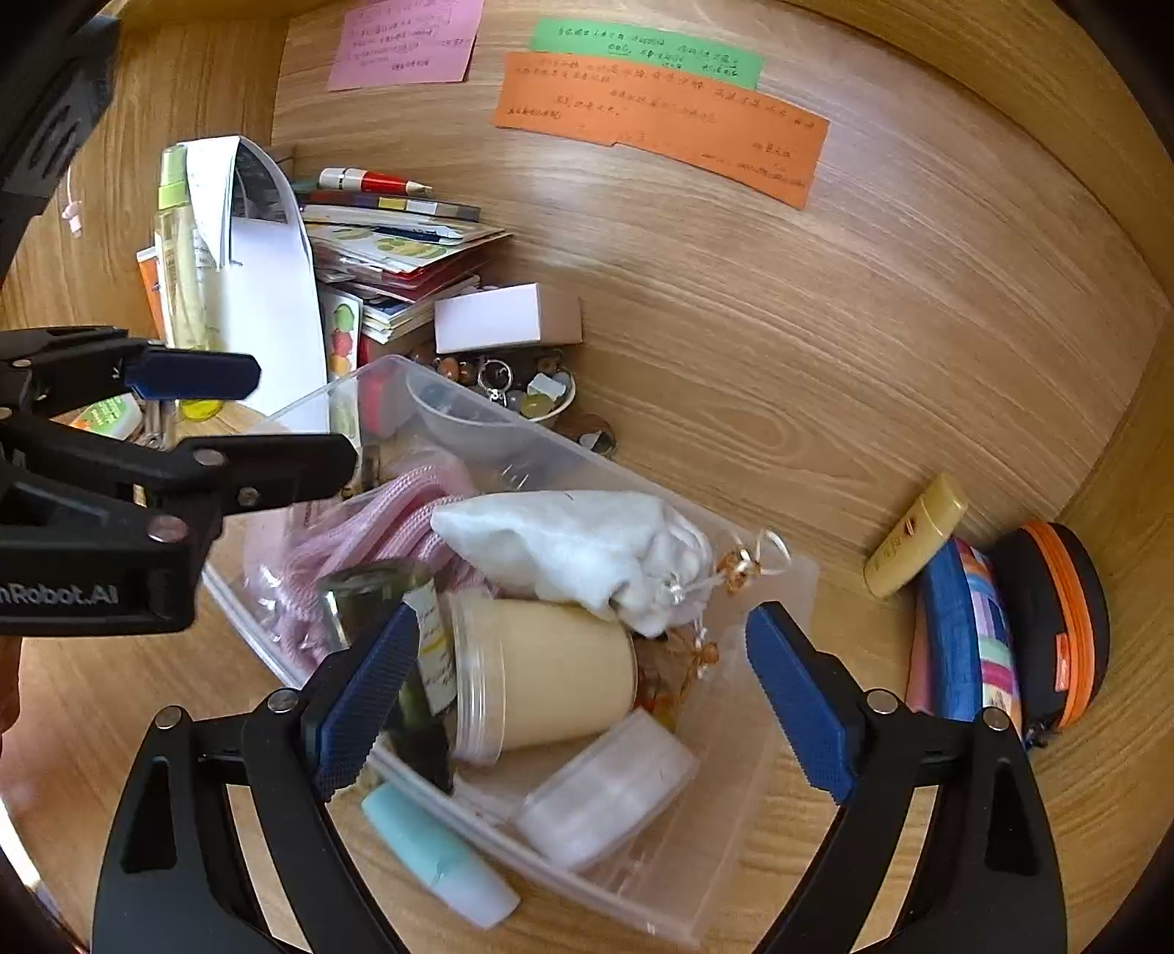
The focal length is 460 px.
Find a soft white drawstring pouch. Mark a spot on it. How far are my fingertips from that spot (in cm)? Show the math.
Where the fingertips would meet: at (583, 612), depth: about 12.9 cm
Soft white drawstring pouch: at (621, 555), depth: about 13.9 cm
Forward = object depth - fingertip depth = 13.9 - 12.9 = 1.0 cm
Right of the fingertips: about 1.2 cm
Down from the fingertips: about -1.6 cm
Straight-line distance = sqrt(forward^2 + right^2 + down^2) = sqrt(1.0^2 + 1.2^2 + (-1.6)^2) = 2.2 cm
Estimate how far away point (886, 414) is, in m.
0.26
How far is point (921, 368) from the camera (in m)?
0.23
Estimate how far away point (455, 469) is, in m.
0.20
